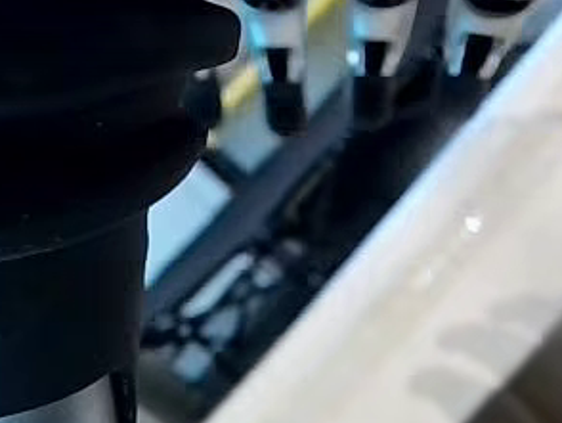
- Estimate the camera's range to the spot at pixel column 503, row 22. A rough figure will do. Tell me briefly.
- The camera is 0.11 m from the spot at pixel column 503, row 22.
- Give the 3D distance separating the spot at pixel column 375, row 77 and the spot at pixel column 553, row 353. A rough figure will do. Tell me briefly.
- My estimate is 0.08 m.
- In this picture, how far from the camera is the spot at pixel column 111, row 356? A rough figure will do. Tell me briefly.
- Close to 0.07 m.
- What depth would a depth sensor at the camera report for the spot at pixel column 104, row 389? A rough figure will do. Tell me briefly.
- Estimated at 0.07 m.
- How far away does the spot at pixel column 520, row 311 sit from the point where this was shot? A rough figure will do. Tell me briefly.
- It's roughly 0.16 m from the lens.
